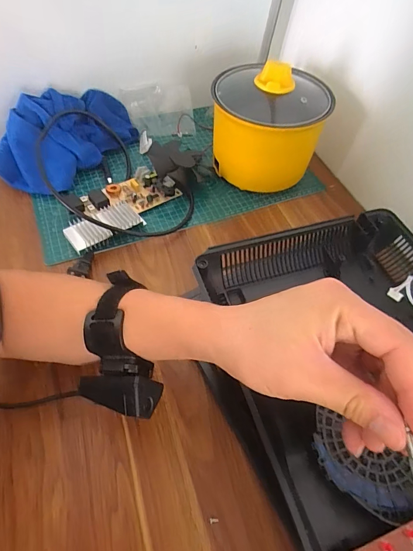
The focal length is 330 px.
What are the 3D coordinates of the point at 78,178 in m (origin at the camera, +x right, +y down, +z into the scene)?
(-0.201, -0.152, 0.523)

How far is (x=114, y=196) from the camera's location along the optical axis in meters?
0.496

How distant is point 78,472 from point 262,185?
0.436m

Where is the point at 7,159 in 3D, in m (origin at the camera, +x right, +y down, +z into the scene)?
(-0.306, -0.178, 0.511)

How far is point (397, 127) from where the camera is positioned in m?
0.577

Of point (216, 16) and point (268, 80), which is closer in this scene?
point (268, 80)

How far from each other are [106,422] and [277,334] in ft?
0.734

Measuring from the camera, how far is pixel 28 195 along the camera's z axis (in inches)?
19.97

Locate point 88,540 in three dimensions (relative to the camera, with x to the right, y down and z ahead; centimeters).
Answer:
(-9.8, 22.1, 27.8)

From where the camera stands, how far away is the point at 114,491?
299mm

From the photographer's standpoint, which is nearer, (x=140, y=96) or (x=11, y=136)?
(x=11, y=136)

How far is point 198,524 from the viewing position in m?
0.286

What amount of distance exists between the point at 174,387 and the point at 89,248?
0.213 metres

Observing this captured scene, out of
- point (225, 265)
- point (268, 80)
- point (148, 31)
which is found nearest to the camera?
point (225, 265)

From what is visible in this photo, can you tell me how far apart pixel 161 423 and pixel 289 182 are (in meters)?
0.393

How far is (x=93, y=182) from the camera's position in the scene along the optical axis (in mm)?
533

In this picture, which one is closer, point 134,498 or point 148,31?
point 134,498

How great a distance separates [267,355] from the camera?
192 millimetres

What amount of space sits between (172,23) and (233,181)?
0.821 feet

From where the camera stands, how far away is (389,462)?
0.975 ft

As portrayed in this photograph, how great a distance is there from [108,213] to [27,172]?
149mm

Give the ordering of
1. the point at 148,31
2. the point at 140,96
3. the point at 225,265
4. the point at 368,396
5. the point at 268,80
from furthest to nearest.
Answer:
the point at 140,96
the point at 148,31
the point at 268,80
the point at 225,265
the point at 368,396

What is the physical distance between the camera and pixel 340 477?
0.945ft
